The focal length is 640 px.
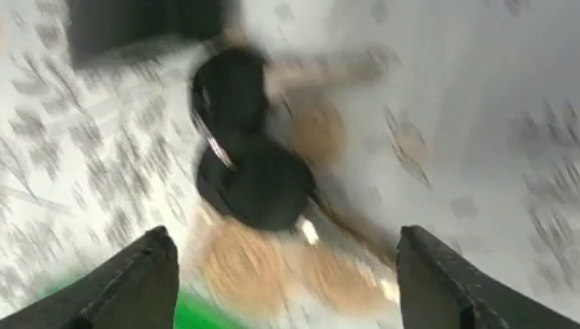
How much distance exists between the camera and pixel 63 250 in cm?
27.1

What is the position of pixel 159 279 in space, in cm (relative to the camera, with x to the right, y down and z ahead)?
(-2.7, 2.3, 12.9)

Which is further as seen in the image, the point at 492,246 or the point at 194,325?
the point at 194,325

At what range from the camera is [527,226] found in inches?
5.90

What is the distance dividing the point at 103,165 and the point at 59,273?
0.218 feet

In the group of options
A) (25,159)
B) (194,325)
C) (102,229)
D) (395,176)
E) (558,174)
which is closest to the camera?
(558,174)

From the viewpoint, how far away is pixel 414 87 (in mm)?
159

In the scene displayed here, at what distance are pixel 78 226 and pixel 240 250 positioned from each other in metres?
0.089

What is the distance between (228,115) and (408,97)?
5.1 centimetres

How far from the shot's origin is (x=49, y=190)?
0.269 meters

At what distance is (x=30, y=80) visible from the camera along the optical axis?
0.259 meters

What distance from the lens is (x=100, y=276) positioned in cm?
11.0

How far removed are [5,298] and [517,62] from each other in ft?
0.897

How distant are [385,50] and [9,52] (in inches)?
6.90

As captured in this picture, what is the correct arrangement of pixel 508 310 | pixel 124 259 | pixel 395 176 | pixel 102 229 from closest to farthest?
1. pixel 508 310
2. pixel 124 259
3. pixel 395 176
4. pixel 102 229

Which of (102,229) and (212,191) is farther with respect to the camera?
(102,229)

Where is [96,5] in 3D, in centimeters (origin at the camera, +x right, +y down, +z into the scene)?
(-5.5, -4.5, 18.1)

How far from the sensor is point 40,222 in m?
0.279

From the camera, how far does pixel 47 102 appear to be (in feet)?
0.837

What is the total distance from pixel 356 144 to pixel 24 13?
0.157 m

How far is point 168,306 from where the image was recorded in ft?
0.453

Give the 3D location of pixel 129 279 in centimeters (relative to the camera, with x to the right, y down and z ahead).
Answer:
(-2.7, 2.0, 10.7)
